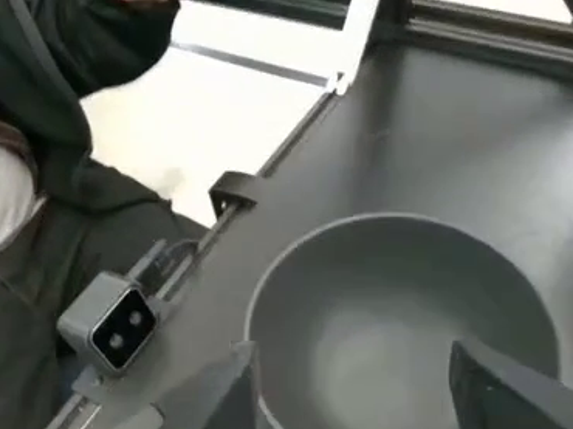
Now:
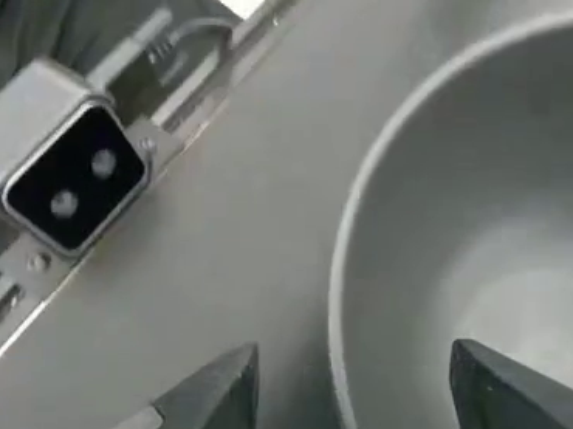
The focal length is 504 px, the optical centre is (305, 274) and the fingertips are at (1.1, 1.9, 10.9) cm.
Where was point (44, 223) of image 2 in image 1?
[107, 353]
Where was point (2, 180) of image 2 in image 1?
[90, 329]
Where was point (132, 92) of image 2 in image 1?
[148, 282]
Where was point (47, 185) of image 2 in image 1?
[109, 331]
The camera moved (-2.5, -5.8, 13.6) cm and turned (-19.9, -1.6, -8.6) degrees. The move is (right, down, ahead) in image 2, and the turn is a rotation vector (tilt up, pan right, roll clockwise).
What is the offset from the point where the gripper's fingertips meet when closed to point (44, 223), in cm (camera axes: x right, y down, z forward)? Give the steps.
Match in image 1: (107, 353)
Lens distortion: small
With the camera's turn undone = (107, 353) rotated by (19.9, 1.6, 8.6) degrees = (124, 147)
Parallax in x = 124 − 44 = 80 px
Pixels from centre = 124 − 305 = -181 px
Depth = (focal length × move right − pixels from centre × move ahead) ÷ parallax = (504 × (-2.5) − (-181) × 13.6) ÷ 80 = (-1260 − (-2461.6)) ÷ 80 = 1201.6 ÷ 80 = 15.0 cm
Right of the camera = (x − centre x) × depth ÷ focal length = (44 − 305) × 15.0 ÷ 504 = -7.8 cm
Down from the camera = (y − centre y) × depth ÷ focal length = (223 − 274) × 15.0 ÷ 504 = -1.5 cm
Offset = (right, down, depth) − fingertips = (-7.8, -1.5, 15.0) − (1.1, 1.9, 10.9) = (-8.9, -3.4, 4.1) cm
Would closing now pinch that exact spot? no
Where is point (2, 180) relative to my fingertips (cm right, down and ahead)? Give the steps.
Match in image 1: (90, 329)
Lens distortion: small
With the camera's turn undone = (90, 329) rotated by (19.9, 1.6, 8.6) degrees = (107, 119)
Parallax in x = 107 − 2 = 105 px
Pixels from centre = 107 − 305 = -198 px
Depth = (focal length × move right − pixels from centre × move ahead) ÷ parallax = (504 × (-2.5) − (-198) × 13.6) ÷ 105 = (-1260 − (-2692.8)) ÷ 105 = 1432.8 ÷ 105 = 13.6 cm
Right of the camera = (x − centre x) × depth ÷ focal length = (2 − 305) × 13.6 ÷ 504 = -8.2 cm
Down from the camera = (y − centre y) × depth ÷ focal length = (180 − 274) × 13.6 ÷ 504 = -2.5 cm
Offset = (right, down, depth) − fingertips = (-8.2, -2.5, 13.6) − (1.1, 1.9, 10.9) = (-9.3, -4.4, 2.7) cm
Would closing now pinch that exact spot? no
